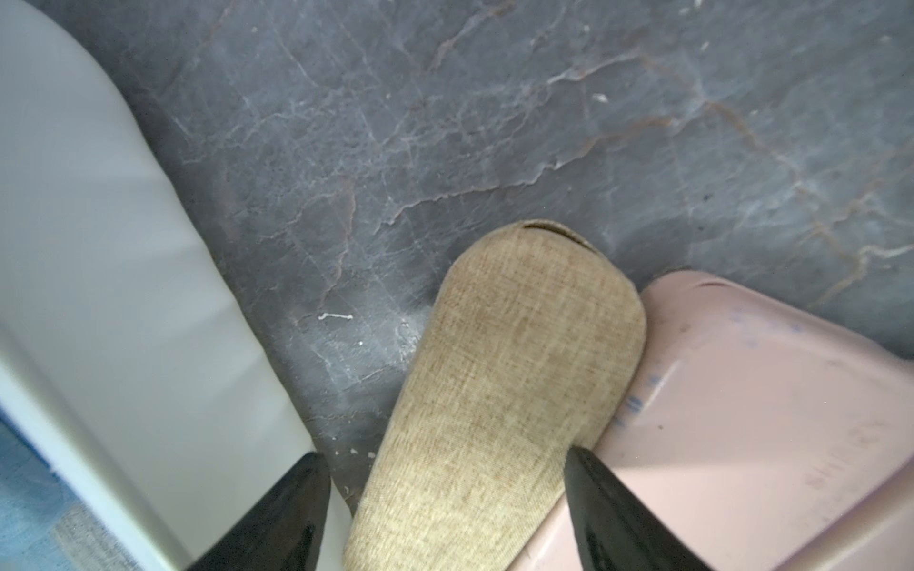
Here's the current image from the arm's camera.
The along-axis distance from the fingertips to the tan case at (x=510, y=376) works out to 0.7 cm.
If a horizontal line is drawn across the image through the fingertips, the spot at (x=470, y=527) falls below it.
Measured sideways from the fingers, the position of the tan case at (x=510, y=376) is 1.7 cm to the right.
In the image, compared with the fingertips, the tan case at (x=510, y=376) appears higher.
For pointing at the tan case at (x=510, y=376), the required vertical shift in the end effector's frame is up.
